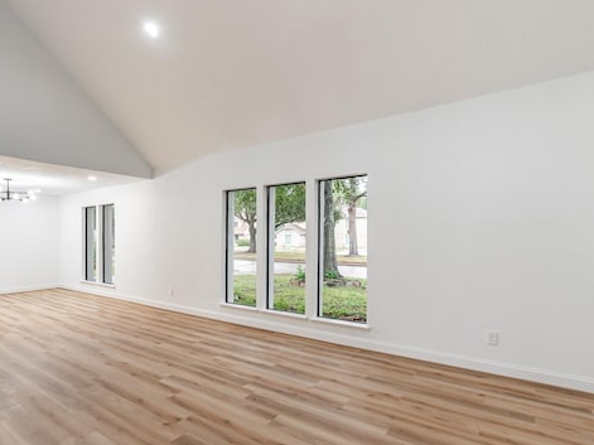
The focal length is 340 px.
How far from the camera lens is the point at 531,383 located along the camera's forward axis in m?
3.08

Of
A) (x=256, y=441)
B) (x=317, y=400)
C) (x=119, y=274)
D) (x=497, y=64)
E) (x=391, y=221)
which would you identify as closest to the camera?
(x=256, y=441)

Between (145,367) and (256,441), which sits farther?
(145,367)

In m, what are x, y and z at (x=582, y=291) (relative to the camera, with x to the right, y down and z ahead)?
(2.31, 0.57, 3.00)

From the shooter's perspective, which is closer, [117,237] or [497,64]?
[497,64]

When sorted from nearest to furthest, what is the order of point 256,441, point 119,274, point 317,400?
point 256,441 < point 317,400 < point 119,274

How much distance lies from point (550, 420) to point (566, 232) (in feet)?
4.91

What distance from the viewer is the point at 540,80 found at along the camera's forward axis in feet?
10.4

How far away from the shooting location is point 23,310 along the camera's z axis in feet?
17.8

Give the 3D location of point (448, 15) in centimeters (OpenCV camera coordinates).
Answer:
(119, -165, 289)

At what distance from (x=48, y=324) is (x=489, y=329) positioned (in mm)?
5515

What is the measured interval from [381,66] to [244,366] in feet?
10.4

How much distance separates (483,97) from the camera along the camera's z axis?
3.41 meters

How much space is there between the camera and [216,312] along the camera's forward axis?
5145mm

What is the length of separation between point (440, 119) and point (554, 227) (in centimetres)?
140

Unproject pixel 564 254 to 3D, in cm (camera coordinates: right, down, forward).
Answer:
(223, 27, 307)

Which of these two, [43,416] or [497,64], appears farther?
[497,64]

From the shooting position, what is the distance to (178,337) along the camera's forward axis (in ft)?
13.7

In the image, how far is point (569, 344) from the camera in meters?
3.03

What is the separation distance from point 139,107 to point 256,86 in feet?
6.88

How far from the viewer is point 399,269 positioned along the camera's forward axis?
3.74 meters

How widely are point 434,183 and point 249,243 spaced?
2.68 meters

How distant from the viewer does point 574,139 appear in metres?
3.07
